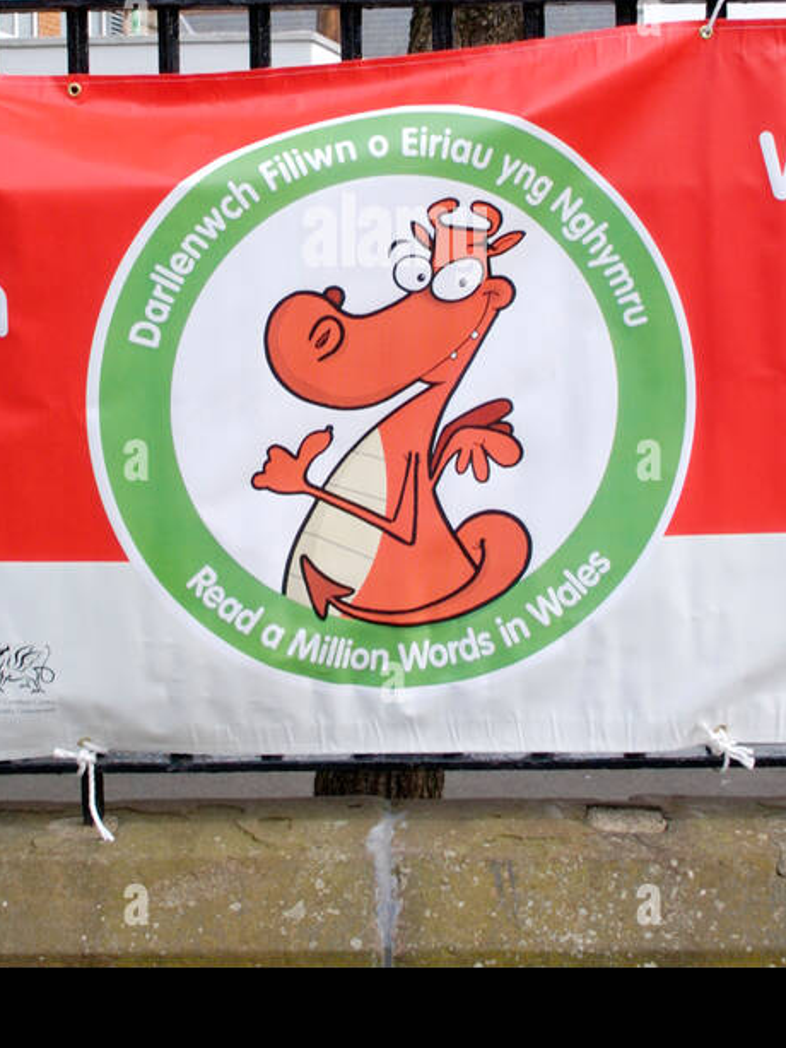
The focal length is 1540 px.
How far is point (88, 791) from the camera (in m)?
2.990
